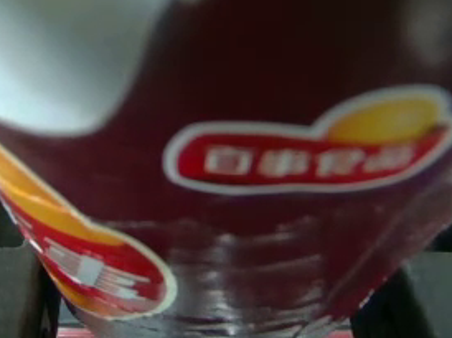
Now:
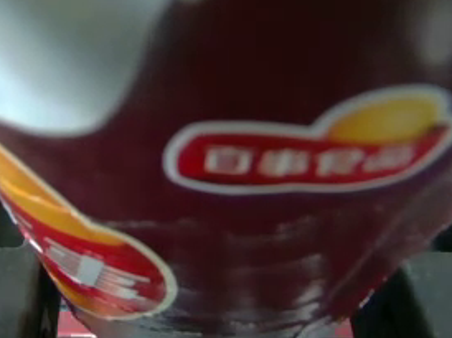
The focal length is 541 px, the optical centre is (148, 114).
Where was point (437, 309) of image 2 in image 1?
on the gripper
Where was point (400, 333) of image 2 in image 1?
on the gripper
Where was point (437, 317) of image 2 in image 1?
on the gripper
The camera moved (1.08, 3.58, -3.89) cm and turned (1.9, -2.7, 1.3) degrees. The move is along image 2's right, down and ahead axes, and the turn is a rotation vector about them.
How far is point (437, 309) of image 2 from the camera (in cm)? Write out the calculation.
Match in image 1: it moves with the camera, so can't triangulate
Estimated depth ~ 7.3 cm
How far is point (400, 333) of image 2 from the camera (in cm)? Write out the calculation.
Match in image 1: it moves with the camera, so can't triangulate
Estimated depth ~ 7.8 cm
